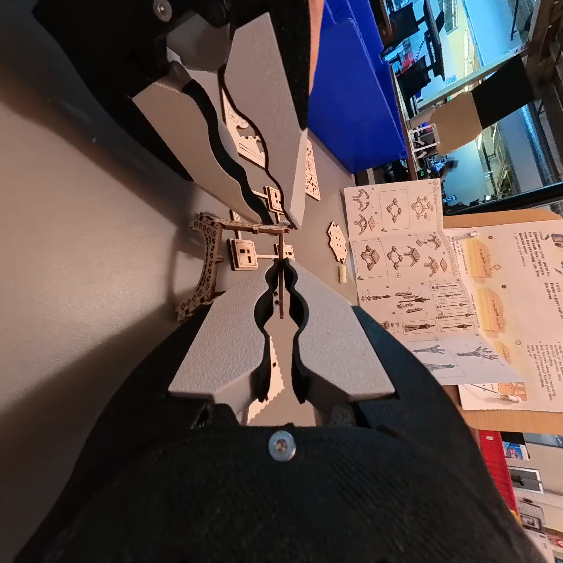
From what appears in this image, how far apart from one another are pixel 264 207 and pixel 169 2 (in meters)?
0.09

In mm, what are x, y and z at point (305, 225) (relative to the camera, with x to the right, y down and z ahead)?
(30, -69, 291)

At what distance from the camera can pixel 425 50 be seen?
12.787 ft

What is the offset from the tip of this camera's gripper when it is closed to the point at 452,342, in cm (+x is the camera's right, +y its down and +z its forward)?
(24.9, 10.3, 19.0)

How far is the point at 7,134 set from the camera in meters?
0.10

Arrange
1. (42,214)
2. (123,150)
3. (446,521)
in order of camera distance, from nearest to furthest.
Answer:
(446,521) → (42,214) → (123,150)

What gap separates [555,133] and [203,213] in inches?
306.56

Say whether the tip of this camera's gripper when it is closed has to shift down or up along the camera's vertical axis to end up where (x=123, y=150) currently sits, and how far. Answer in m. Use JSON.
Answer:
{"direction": "up", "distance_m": 0.060}

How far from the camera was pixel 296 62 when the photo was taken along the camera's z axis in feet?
0.31

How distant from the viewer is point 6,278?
0.09 meters

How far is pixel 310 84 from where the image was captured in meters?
0.10

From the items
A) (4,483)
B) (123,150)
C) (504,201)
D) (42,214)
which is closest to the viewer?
(4,483)

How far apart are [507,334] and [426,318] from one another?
123mm

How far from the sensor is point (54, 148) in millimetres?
109

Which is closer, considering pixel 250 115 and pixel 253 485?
pixel 253 485

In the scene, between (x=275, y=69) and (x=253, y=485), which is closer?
(x=253, y=485)

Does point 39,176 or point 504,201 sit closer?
point 39,176

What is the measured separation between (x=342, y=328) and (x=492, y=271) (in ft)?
1.45

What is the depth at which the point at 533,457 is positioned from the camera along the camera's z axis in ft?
15.66

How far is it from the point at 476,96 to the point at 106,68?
7.247 feet

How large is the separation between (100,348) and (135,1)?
0.437 feet

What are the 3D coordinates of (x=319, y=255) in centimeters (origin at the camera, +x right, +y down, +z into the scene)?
(4.9, -3.3, 30.4)

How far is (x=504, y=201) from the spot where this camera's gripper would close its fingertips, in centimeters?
80.6

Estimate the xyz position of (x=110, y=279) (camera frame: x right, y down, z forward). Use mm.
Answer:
(-85, -1, 118)

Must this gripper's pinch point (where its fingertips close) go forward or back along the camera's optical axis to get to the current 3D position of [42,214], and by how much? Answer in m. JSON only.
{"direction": "back", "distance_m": 0.051}

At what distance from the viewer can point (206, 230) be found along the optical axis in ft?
0.46

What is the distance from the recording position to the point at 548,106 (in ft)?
15.96
